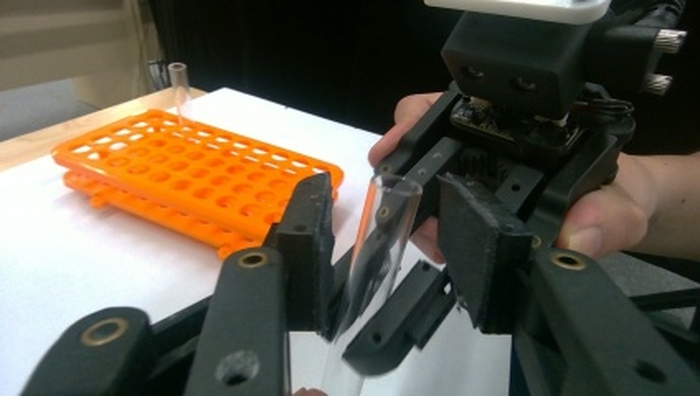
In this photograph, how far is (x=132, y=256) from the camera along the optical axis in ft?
0.969

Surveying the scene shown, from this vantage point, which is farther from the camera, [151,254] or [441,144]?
[151,254]

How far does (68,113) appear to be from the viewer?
182.6 centimetres

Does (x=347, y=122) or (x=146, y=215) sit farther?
(x=347, y=122)

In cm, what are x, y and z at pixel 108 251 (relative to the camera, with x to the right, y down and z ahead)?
(-20.1, 4.4, 29.6)

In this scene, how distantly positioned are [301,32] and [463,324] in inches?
44.39

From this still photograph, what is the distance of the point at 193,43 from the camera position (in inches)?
53.50

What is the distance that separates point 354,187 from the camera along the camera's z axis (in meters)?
0.420

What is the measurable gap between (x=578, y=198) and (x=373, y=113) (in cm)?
107.0

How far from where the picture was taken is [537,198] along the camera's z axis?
4.95 inches

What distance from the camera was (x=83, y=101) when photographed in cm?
194.3

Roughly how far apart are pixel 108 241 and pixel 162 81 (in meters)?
1.695

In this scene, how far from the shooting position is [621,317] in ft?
0.180

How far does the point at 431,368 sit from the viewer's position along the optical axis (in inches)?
9.85

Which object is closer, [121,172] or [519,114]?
[519,114]

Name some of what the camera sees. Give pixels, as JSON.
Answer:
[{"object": "clear glass tube", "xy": [372, 273]}]

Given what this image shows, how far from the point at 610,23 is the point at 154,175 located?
322 mm

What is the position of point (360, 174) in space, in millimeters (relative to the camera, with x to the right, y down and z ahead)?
(13, -30, 446)
